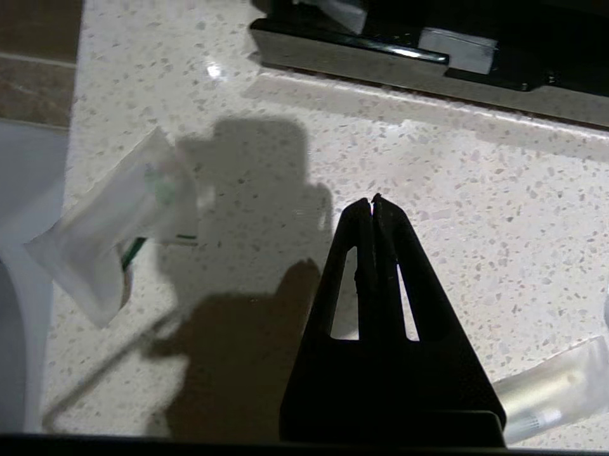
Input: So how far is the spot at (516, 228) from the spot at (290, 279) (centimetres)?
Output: Looks like 13.1cm.
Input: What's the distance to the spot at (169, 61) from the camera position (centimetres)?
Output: It's 22.9cm away.
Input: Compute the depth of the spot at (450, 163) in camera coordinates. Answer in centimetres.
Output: 22.6cm from the camera.
